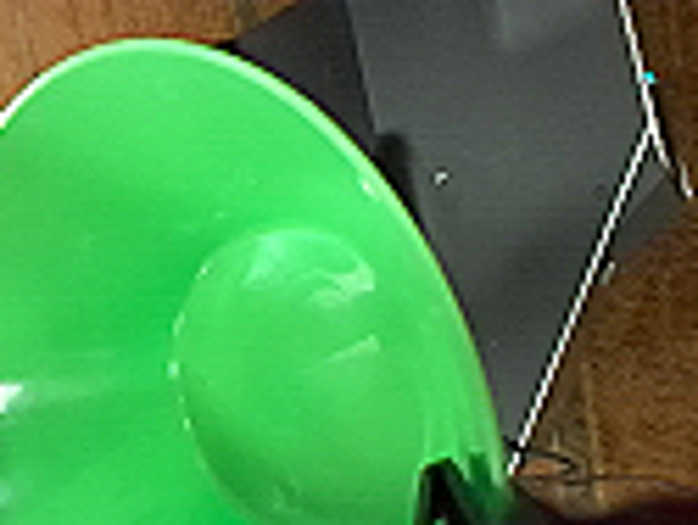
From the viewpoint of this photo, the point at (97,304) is 19.0 cm away.
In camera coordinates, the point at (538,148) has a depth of 41.8 cm.
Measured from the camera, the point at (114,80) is 14.4 cm away.
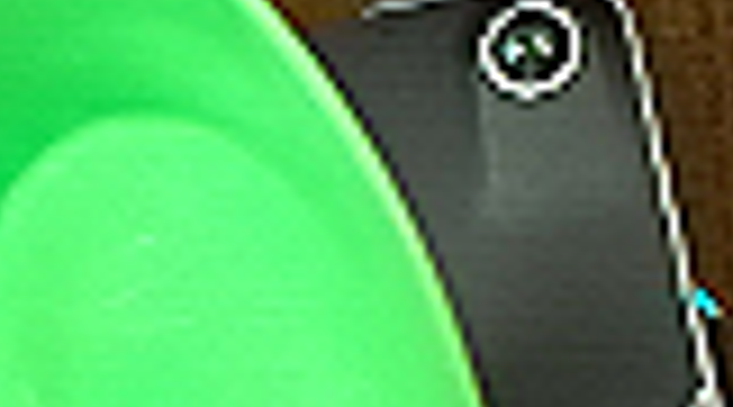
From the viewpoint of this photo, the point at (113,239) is 17.4 cm away.
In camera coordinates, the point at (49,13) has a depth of 14.9 cm.
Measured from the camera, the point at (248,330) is 16.1 cm away.
